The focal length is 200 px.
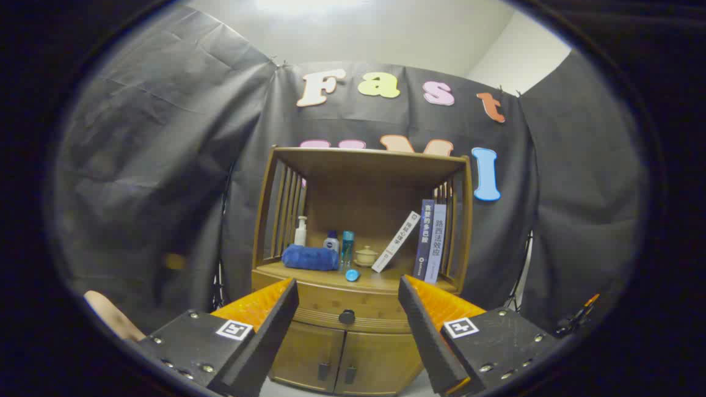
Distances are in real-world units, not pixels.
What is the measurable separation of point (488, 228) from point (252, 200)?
3.639 ft

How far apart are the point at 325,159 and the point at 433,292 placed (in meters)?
0.551

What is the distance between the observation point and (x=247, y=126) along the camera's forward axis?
0.879m

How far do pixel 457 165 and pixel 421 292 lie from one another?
517 millimetres

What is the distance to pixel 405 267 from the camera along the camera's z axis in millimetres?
709

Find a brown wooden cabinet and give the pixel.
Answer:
(297, 354)

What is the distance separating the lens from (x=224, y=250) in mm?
744

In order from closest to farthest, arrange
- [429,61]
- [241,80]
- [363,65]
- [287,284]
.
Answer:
[287,284] → [241,80] → [363,65] → [429,61]

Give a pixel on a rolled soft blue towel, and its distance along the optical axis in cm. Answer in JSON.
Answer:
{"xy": [310, 258], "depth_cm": 54.8}

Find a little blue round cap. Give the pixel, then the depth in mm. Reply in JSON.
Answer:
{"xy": [352, 274], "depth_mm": 467}

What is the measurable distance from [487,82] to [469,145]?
1.072m

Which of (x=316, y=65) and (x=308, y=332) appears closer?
(x=308, y=332)

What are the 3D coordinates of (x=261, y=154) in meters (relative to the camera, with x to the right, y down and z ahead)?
(-0.447, -0.248, 0.891)

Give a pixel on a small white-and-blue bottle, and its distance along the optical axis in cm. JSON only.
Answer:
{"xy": [332, 241], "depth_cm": 74.0}

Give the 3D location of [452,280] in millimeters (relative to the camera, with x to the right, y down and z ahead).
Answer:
(271, 253, 450)

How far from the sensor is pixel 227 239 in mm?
756

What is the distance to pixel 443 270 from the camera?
1.712 ft

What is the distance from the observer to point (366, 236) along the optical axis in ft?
2.595

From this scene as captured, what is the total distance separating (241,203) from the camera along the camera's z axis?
808mm

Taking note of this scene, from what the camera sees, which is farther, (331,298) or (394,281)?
(394,281)

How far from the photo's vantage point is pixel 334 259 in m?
0.578

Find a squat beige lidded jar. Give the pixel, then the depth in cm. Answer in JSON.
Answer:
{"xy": [366, 256], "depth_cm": 66.5}

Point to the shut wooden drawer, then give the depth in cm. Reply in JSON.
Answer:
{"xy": [347, 310], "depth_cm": 38.8}
